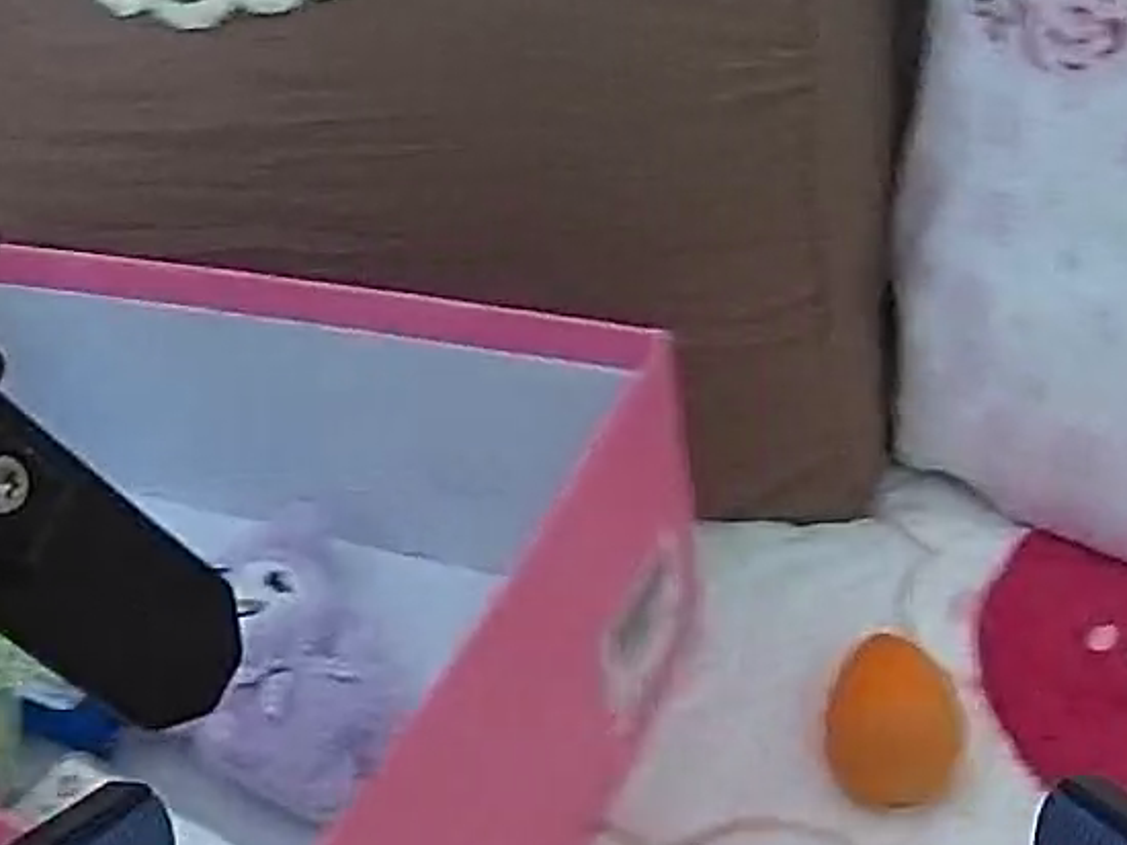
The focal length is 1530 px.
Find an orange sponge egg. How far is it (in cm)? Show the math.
Position in the image: (892, 718)
Opposite edges: (891, 632), (891, 811)
Apparent size = 811 − 632 = 179 px
Actual size ≈ 5.0 cm
Depth = focal length × actual size ÷ apparent size = 1530 × 5.0 ÷ 179 = 42.7 cm
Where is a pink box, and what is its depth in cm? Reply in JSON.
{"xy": [533, 739], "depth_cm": 36.8}
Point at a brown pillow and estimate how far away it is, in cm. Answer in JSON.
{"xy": [308, 1], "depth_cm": 47.4}
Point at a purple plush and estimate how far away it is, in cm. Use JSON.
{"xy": [308, 657], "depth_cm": 44.0}
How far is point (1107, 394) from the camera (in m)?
0.44
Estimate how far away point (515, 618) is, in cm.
34.5
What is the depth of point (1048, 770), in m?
0.41
